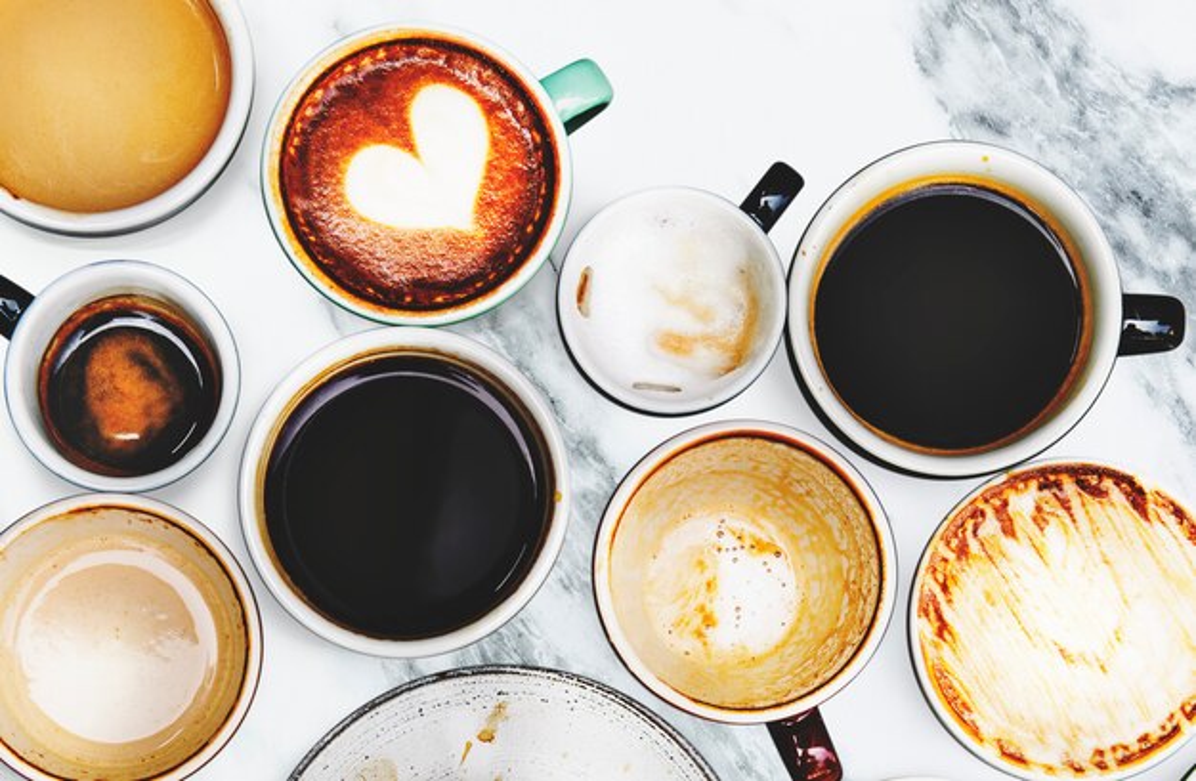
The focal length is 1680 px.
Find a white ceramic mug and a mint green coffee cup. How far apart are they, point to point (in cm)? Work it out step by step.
White ceramic mug: at (1088, 256), depth ≈ 48.2 cm
Mint green coffee cup: at (423, 170), depth ≈ 49.1 cm
Gap across the image ≈ 19.3 cm
Depth gap = 49.1 − 48.2 = 0.9 cm
Total distance = √(gap across the image² + depth gap²) = √(19.3² + 0.9²) = 19.3 cm
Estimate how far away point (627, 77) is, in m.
0.510
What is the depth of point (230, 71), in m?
0.493
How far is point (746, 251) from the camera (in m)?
0.495
